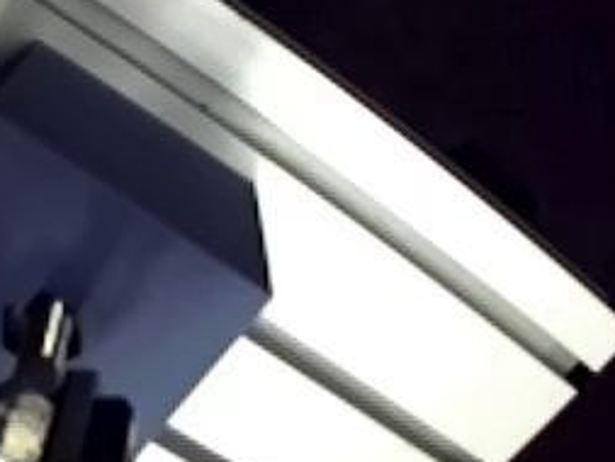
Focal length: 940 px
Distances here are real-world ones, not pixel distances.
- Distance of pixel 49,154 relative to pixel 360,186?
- Approx. 10.8 centimeters.
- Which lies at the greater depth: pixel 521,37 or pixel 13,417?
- Pixel 521,37.
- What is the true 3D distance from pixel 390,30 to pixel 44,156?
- Approx. 102.9 centimeters.
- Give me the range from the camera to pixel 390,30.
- Approx. 117.3 centimeters.
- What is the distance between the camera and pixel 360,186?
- Approx. 27.0 centimeters.
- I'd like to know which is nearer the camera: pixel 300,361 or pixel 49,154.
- Pixel 49,154.
